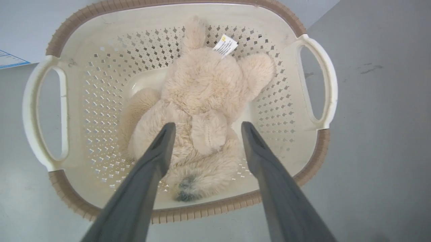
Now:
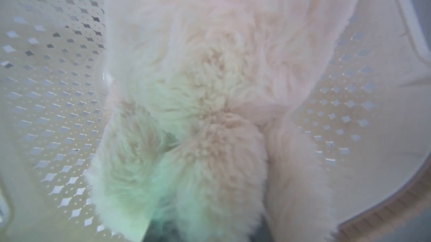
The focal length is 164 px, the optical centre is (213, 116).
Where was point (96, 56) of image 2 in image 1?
[133, 74]
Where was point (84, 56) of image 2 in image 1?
[127, 72]
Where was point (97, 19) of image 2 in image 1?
[148, 55]
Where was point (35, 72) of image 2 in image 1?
[99, 73]
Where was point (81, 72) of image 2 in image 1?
[120, 81]
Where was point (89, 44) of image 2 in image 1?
[134, 66]
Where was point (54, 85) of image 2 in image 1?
[104, 85]
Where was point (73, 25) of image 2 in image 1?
[134, 53]
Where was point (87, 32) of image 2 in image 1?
[137, 59]
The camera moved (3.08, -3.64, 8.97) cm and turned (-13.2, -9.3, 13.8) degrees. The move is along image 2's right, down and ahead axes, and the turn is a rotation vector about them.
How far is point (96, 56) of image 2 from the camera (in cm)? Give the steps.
Same point in image 1: (133, 74)
Lens distortion: small
Without the rotation = (133, 74) rotated by (13.2, 9.3, -13.8) degrees = (147, 53)
Shift in x = 147 - 96 = 51 px
Pixels from centre = 147 - 213 = -66 px
Depth = (focal length · move right - pixels from centre · move ahead) / shift = (164 · 3.08 - (-66) · 8.97) / 51 = (505.12 - (-592.02)) / 51 = 1097.14 / 51 = 21.5 cm
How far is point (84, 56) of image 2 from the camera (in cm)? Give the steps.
Same point in image 1: (127, 72)
Lens distortion: small
Without the rotation = (127, 72) rotated by (13.2, 9.3, -13.8) degrees = (141, 53)
Shift in x = 141 - 84 = 57 px
Pixels from centre = 141 - 213 = -72 px
Depth = (focal length · move right - pixels from centre · move ahead) / shift = (164 · 3.08 - (-72) · 8.97) / 57 = (505.12 - (-645.84)) / 57 = 1150.96 / 57 = 20.2 cm
